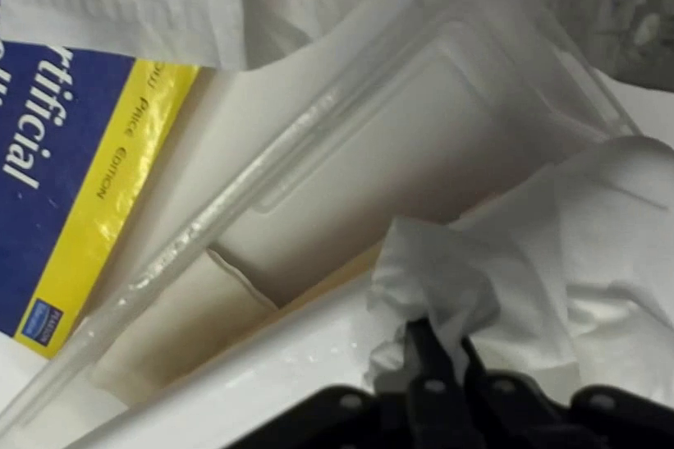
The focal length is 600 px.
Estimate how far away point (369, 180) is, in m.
0.30
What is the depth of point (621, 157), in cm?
17.1
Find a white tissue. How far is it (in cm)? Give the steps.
Pixel: (213, 30)
Edge pixels: (1, 32), (327, 32)
Size in the image = 327 − 1 = 326 px
True size ≈ 13.0 cm
Depth = focal length × true size / size in the image = 600 × 13.0 / 326 = 23.9 cm
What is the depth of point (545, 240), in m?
0.17
